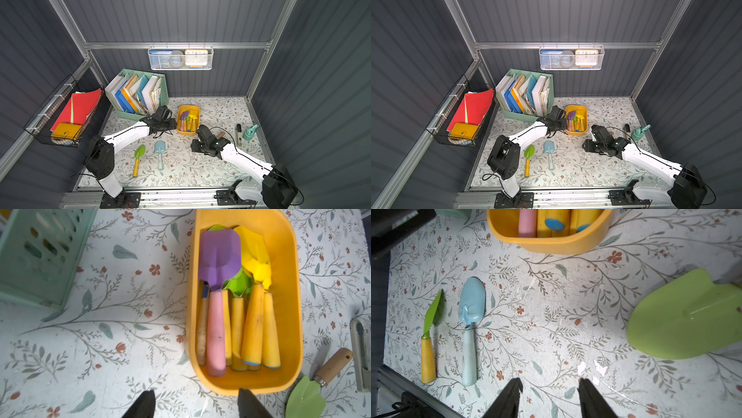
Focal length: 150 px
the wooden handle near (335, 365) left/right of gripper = Right
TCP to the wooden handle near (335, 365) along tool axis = 14 centimeters
